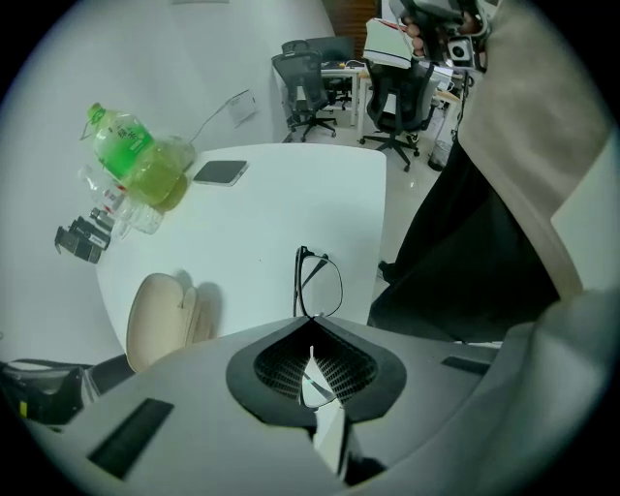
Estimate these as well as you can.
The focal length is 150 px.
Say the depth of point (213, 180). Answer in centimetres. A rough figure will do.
28 centimetres
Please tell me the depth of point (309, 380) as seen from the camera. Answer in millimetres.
129 millimetres
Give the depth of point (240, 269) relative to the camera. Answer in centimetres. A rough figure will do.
19 centimetres
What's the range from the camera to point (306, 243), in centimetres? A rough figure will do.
19 centimetres
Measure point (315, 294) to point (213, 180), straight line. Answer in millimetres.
319 millimetres
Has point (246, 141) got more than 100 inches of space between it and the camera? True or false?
False
